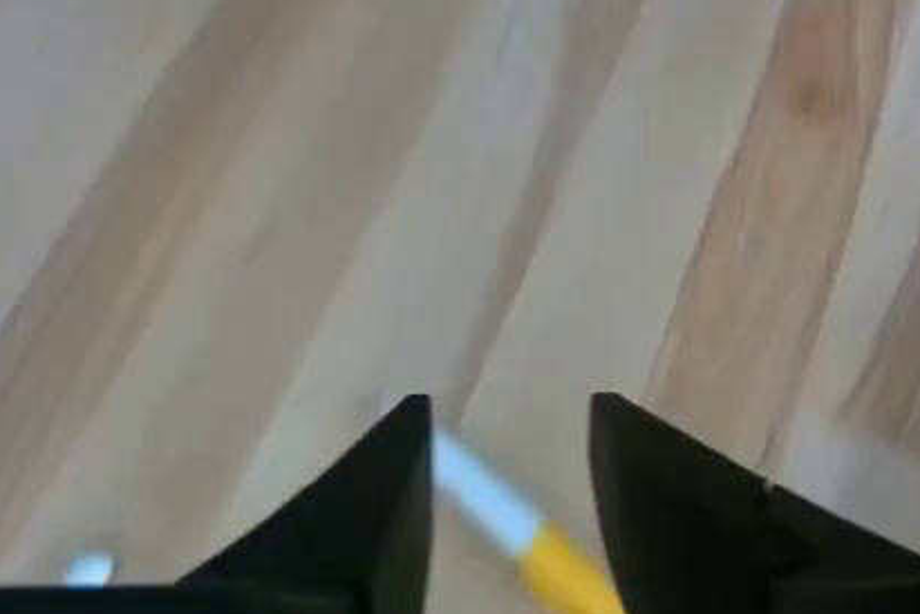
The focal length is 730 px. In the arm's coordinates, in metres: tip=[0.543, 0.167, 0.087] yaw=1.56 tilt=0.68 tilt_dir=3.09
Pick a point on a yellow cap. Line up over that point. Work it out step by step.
Yellow cap: pixel (533, 556)
Spot straight below the gripper: (486, 485)
Error right in the picture ≈ 0.012 m
Error up in the picture ≈ -0.017 m
Picture right, in the arm's axes = (cos(yaw), sin(yaw)) = (cos(1.56), sin(1.56)) = (0.011, 1.000)
Picture up, in the arm's axes = (-sin(yaw), cos(yaw)) = (-1.000, 0.011)
Move = error right × picture right + error up × picture up = 0.012 × (0.011, 1.000) + (-0.017) × (-1.000, 0.011) = (0.017, 0.012) m
Target = tip + move = (0.543, 0.167) + (0.017, 0.012) = (0.560, 0.179) m
Length of the move = √(0.017² + 0.012²) = 0.021 m
Already lined up (within 0.02 m)? 0.021 ≥ 0.02, so no
